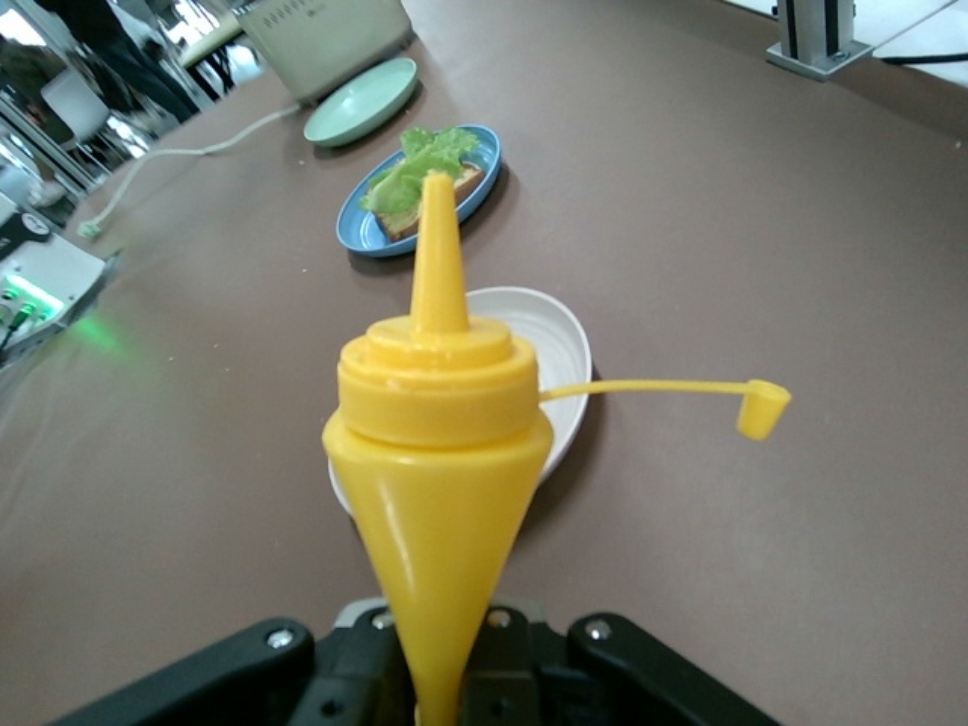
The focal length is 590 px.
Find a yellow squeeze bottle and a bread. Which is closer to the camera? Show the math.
Yellow squeeze bottle: at (439, 431), depth ≈ 10.4 cm
Bread: at (401, 226), depth ≈ 57.9 cm
Comparison: 10.4 < 57.9
Closer to the camera: yellow squeeze bottle
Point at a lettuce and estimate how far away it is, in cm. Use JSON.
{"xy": [395, 189], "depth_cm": 58.2}
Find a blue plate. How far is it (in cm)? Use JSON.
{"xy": [360, 235], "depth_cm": 62.3}
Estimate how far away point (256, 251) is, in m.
0.763
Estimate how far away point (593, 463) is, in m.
0.345
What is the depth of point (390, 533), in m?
0.107
